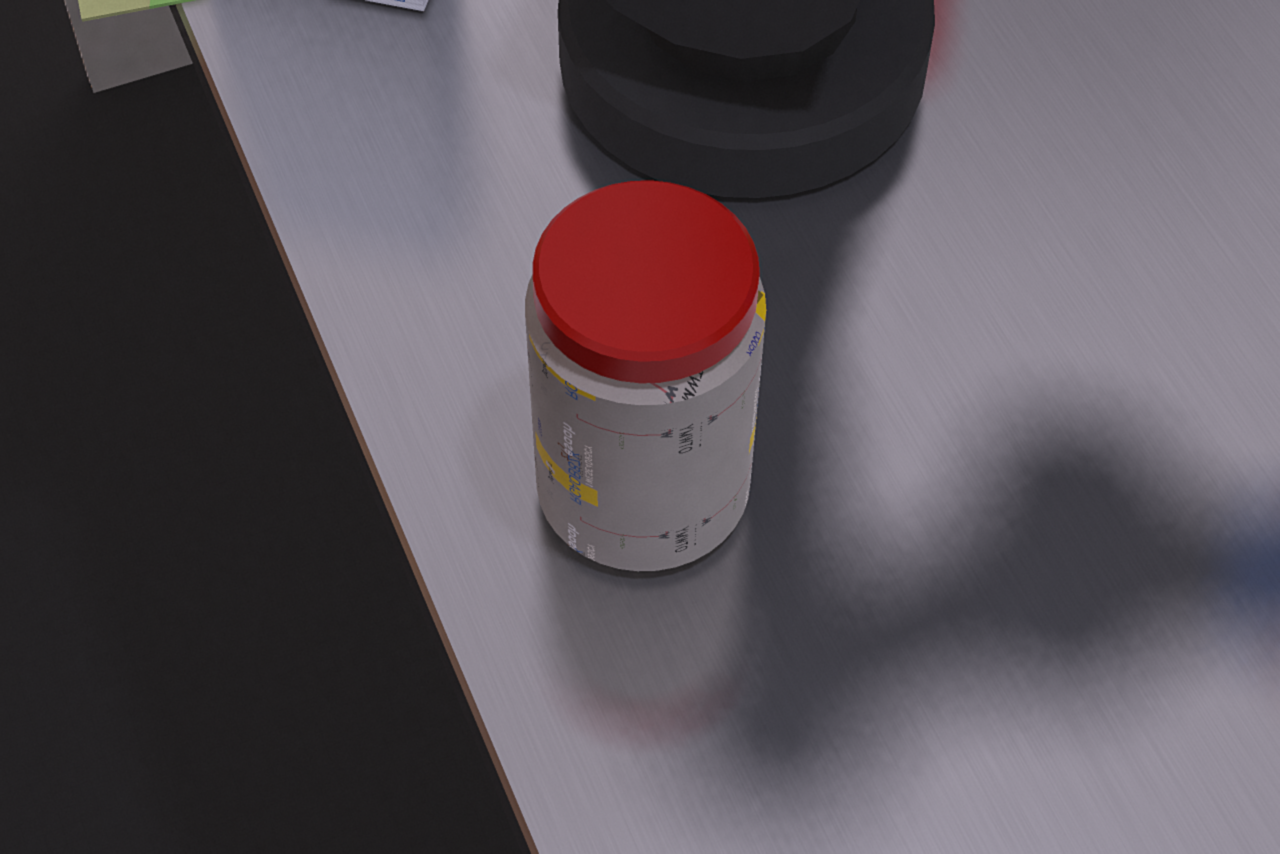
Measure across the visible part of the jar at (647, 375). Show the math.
Actual size ≈ 6.9 cm
Opposite edges: (529, 375), (759, 375)
Size in the image = 759 - 529 = 230 px
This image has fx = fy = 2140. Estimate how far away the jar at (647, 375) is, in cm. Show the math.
Depth = focal length · actual size / size in the image = 2140 · 6.9 / 230 = 64.2 cm
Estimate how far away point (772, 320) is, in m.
0.766
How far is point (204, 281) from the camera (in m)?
1.677
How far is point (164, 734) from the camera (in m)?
1.464
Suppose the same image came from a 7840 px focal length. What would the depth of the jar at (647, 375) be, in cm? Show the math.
Depth = focal length · actual size / size in the image = 7840 · 6.9 / 230 = 235.2 cm
